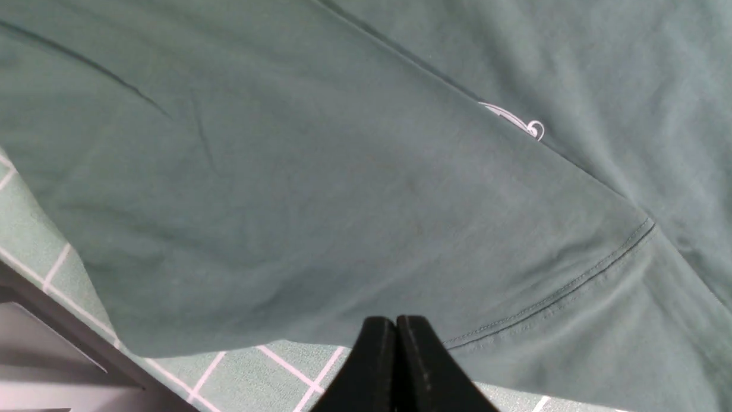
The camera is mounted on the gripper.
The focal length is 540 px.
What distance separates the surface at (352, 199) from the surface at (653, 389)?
Around 0.176 metres.

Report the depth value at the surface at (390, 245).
Around 0.271 metres.

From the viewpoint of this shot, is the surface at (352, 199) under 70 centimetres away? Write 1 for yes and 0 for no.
1

